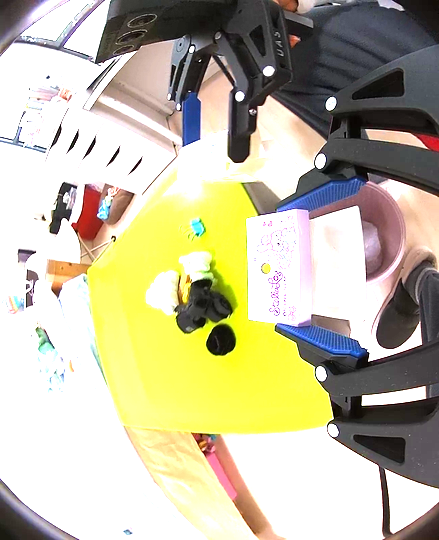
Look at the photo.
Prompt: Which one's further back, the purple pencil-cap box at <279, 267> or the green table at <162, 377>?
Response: Of the purple pencil-cap box at <279, 267> and the green table at <162, 377>, the one with the larger depth is the green table.

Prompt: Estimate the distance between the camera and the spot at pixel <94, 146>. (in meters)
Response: Looking through the camera, the spot at pixel <94, 146> is about 0.731 m away.

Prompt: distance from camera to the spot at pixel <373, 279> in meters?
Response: The camera's distance to the spot at pixel <373, 279> comes out to 0.293 m.

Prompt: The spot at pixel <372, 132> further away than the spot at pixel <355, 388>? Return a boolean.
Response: True

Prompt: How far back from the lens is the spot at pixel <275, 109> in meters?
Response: The spot at pixel <275, 109> is at a depth of 0.684 m.

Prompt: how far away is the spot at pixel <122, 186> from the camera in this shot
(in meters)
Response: The camera is separated from the spot at pixel <122, 186> by 1.043 m.

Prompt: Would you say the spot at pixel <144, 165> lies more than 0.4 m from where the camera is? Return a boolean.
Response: True

